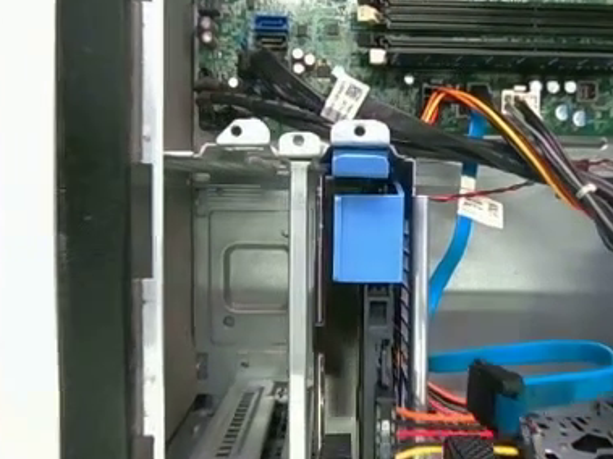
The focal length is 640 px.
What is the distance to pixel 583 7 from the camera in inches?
12.40

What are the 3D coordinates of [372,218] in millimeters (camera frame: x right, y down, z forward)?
(20, -3, 191)

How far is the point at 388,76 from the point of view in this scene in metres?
0.325

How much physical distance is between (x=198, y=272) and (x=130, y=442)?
0.556 feet

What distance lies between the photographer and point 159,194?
0.602 ft

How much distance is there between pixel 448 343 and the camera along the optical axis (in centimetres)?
35.3

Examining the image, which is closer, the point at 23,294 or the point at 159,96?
the point at 159,96

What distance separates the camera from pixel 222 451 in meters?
0.256

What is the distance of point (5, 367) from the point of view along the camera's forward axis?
361mm

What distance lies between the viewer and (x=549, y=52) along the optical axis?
0.304m

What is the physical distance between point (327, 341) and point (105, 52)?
0.342 feet

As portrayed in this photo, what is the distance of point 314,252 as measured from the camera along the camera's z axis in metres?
0.198

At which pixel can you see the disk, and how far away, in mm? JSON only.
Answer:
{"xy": [367, 309], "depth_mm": 197}

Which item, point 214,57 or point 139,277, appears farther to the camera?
point 214,57

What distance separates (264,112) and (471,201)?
10.0 centimetres

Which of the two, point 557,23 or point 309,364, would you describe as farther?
point 557,23

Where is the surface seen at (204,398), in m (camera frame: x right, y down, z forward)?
(-0.053, 0.090, 0.347)

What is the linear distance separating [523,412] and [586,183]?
155mm
